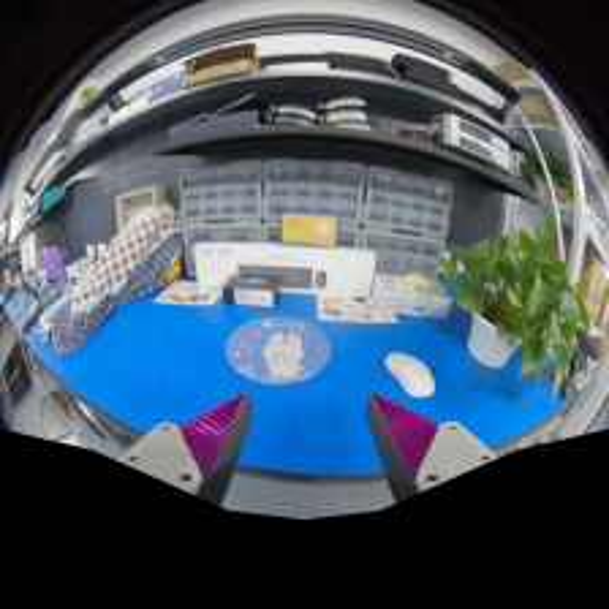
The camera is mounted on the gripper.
**Depth reading at the surface at 246,148 (mm)? Number only.**
692

**From this vantage point, how far off is the surface at 354,207 (mm)? Number only.**
623

**Given the surface at 256,110 and the surface at 496,265, return the one closer to the camera.**
surface at 496,265

**For this image, determine the depth of the surface at 390,308. Report lengths in mm. Number only.**
605

**Which is at a greater distance from the camera, the surface at 118,224 or the surface at 172,395?**
surface at 118,224

**If I drew a straight line from the surface at 390,308 to the surface at 256,110, how long would it be (mm)? Number only.**
634

**What's the distance between the surface at 496,265 and the surface at 172,395 (mm)? Number only.**
606

